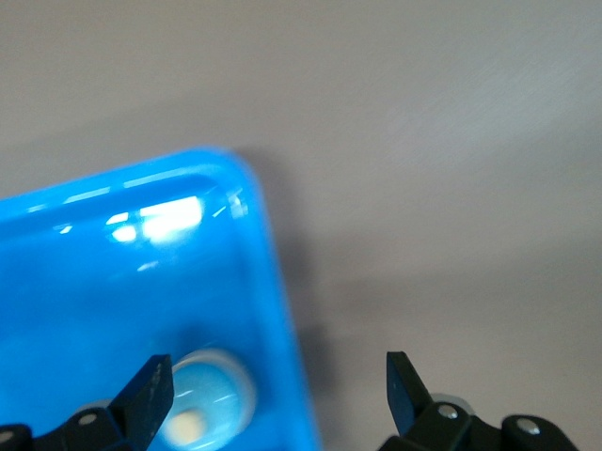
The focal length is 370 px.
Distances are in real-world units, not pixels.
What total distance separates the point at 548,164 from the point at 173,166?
22.5 centimetres

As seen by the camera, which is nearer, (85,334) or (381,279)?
(381,279)

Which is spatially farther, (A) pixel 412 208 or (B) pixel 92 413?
(A) pixel 412 208

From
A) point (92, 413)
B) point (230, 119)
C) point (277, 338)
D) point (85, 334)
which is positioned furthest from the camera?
point (85, 334)

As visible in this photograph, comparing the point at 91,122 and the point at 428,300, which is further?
the point at 91,122

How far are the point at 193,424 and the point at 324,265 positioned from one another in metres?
0.13

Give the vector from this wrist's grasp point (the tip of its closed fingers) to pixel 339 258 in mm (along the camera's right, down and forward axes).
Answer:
(34, -39, 77)

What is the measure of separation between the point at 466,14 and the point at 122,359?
32.8 cm

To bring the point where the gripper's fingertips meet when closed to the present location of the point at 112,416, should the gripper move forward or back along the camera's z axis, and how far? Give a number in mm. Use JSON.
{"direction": "back", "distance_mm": 58}

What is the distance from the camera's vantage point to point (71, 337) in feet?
0.89

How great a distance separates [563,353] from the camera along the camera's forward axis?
0.23 meters

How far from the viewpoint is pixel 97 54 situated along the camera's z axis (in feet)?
0.83

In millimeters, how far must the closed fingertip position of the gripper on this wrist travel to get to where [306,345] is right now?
90

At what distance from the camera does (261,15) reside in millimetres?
234

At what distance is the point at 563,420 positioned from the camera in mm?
229

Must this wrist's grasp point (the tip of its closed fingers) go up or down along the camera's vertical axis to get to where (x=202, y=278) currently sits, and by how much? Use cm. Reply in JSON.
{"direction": "up", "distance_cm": 2.4}

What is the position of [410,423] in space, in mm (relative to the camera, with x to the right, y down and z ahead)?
(33, 61, 113)

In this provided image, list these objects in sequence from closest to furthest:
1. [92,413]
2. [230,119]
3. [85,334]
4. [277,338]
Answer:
[92,413] < [277,338] < [230,119] < [85,334]

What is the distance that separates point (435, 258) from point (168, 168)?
17.5 centimetres

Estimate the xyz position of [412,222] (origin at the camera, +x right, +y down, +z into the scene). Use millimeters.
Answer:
(70, -3, 232)

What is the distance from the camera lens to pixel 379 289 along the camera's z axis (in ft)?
0.78

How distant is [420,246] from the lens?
0.23 m

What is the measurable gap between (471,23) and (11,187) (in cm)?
33.9

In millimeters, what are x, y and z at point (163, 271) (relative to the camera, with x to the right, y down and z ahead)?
(-99, 31, 257)

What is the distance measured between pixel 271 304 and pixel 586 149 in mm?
208

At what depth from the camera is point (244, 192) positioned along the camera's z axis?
0.698 feet

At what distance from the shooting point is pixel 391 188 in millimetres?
232
